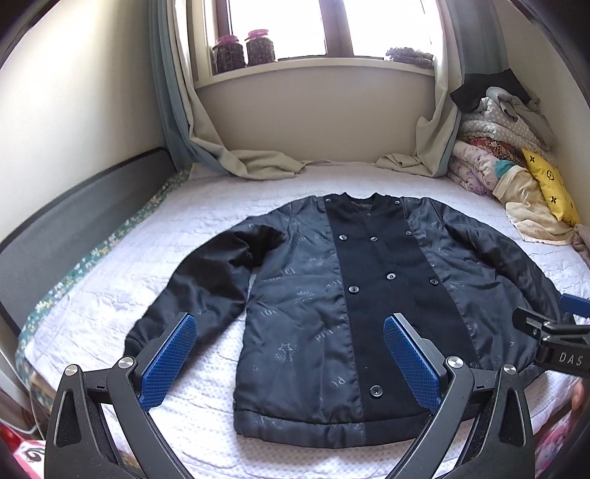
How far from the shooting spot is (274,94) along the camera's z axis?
87.1 cm

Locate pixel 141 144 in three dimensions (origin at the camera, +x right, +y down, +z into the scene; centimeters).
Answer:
(-69.6, -50.4, 83.1)

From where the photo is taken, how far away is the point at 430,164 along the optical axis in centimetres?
81.1

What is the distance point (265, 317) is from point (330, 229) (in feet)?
0.909

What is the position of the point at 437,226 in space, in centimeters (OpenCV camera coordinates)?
(33.9, -5.5, 43.0)

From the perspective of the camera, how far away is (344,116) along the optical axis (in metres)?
0.904

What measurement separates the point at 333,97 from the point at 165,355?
3.642 feet

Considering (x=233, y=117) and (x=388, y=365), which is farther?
(x=233, y=117)

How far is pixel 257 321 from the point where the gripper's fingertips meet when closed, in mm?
166

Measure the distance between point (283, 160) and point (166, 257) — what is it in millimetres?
660

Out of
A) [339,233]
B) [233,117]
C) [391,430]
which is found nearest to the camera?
[391,430]

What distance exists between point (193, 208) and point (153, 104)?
720 millimetres

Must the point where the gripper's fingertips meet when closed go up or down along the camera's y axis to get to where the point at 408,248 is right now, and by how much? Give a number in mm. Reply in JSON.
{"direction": "up", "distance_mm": 37}

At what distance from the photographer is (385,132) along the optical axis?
91.6cm

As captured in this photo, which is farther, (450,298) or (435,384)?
(450,298)

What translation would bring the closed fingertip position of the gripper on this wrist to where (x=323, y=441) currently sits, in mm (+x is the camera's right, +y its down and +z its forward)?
(35, 152, 30)

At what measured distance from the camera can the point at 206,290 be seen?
1.141 feet

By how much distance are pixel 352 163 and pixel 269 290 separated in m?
0.909

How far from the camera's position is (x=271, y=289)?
0.336 m

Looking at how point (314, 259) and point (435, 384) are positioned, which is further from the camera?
point (314, 259)

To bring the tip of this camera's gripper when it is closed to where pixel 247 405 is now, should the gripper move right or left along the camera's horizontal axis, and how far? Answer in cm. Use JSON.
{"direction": "left", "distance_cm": 4.0}

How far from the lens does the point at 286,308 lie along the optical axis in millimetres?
307

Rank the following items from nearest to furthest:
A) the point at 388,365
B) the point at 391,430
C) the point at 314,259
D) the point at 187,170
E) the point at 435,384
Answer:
the point at 435,384
the point at 391,430
the point at 388,365
the point at 314,259
the point at 187,170

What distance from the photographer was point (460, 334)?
224mm

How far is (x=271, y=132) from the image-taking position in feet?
3.220

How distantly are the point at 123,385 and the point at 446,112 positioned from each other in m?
1.182

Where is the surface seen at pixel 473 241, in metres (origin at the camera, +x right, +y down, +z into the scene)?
(0.370, -0.018, 0.339)
